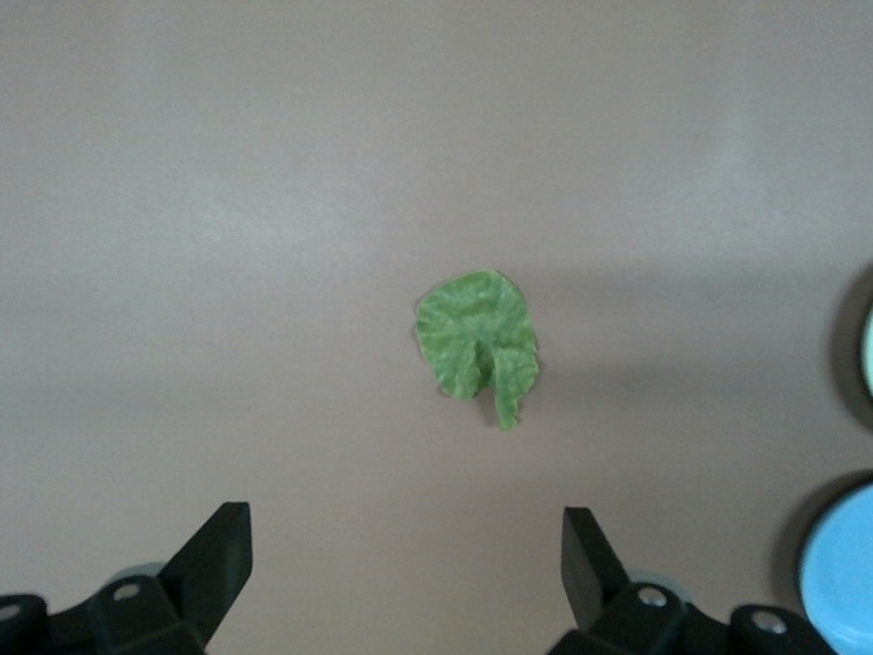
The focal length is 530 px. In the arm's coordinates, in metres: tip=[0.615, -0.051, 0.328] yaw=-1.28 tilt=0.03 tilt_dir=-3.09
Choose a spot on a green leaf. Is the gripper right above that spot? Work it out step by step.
Green leaf: pixel (474, 330)
Going straight down, the gripper lands at: (432, 361)
Offset right in the image ≈ 0.039 m
Offset up in the image ≈ 0.028 m
Image right, in the arm's axes = (cos(yaw), sin(yaw)) = (cos(-1.28), sin(-1.28)) = (0.287, -0.958)
Image up, in the arm's axes = (-sin(yaw), cos(yaw)) = (0.958, 0.287)
Move = offset right · image right + offset up · image up = 0.039 · (0.287, -0.958) + 0.028 · (0.958, 0.287) = (0.038, -0.029) m
Goal = tip + move = (0.615, -0.051) + (0.038, -0.029) = (0.653, -0.080) m
Length of the move = √(0.038² + (-0.029)²) = 0.048 m
Lined up (within 0.02 m)? 0.048 ≥ 0.02, so no
